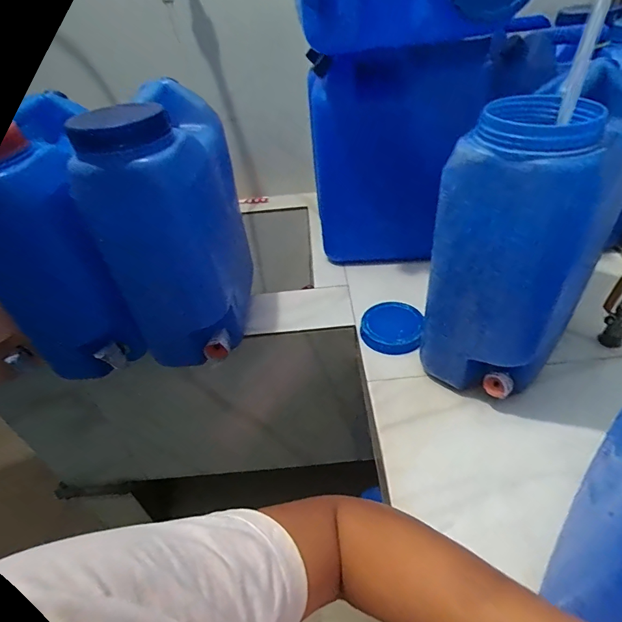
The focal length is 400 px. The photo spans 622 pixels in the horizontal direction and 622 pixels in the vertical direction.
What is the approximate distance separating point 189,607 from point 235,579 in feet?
0.100

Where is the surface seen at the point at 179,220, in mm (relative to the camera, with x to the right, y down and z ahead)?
(-199, -138, 608)

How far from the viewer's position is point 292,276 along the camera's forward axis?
144.8 centimetres

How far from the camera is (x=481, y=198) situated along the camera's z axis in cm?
43.8

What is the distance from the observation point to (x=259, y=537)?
250mm

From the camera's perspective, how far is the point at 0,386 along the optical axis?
0.793 meters

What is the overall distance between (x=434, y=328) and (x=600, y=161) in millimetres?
293

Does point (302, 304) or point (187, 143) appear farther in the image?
point (302, 304)

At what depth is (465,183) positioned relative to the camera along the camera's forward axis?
17.52 inches

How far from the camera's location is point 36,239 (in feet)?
1.968

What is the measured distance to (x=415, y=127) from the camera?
0.811m

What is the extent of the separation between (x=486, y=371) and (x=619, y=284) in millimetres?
249

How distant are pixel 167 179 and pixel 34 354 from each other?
426 millimetres

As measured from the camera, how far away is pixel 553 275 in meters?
0.451

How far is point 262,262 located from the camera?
1368mm

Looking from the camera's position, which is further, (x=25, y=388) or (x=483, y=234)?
(x=25, y=388)

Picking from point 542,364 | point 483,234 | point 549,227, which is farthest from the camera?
point 542,364

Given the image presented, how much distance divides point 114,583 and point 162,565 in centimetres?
2.6

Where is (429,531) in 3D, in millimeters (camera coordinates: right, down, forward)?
(82, 152, 277)

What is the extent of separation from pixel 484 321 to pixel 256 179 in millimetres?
1071

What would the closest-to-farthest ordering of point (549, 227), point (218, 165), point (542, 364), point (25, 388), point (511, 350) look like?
point (549, 227)
point (511, 350)
point (542, 364)
point (218, 165)
point (25, 388)

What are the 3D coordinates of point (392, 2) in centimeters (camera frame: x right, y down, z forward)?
(11.9, -45.0, 58.6)

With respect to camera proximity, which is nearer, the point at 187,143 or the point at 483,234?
the point at 483,234
